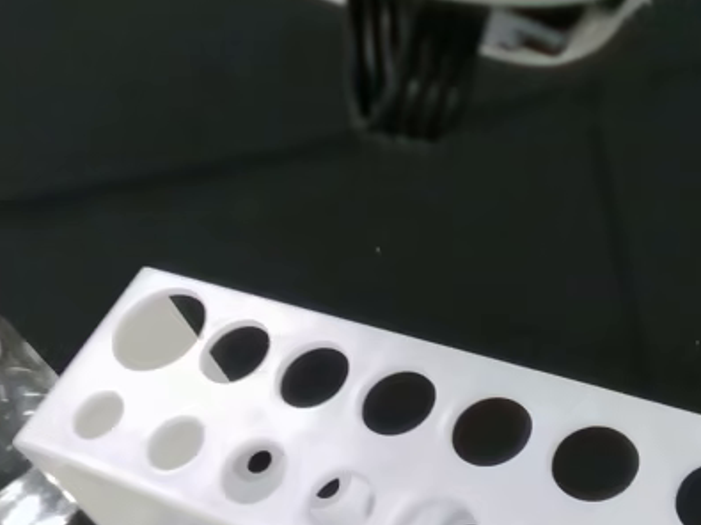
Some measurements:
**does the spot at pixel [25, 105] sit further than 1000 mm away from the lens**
No

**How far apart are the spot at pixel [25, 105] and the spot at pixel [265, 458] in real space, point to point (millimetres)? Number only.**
372

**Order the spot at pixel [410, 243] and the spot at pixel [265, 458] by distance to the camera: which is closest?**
spot at pixel [265, 458]

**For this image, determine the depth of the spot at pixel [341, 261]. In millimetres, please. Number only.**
466

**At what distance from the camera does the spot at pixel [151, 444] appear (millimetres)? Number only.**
320

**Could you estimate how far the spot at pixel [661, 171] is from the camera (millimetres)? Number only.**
443

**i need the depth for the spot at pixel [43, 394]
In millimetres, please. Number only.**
402

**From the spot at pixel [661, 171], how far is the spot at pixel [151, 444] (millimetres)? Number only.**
241

